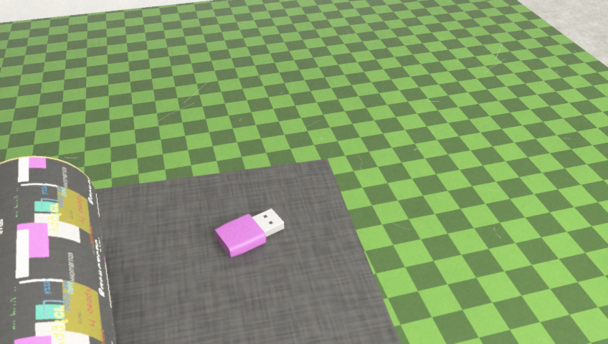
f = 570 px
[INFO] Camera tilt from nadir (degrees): 50
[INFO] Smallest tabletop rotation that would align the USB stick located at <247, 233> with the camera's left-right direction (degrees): 34
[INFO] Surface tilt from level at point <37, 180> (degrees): 19
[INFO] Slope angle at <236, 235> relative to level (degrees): 1
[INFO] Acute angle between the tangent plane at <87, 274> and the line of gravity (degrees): 33
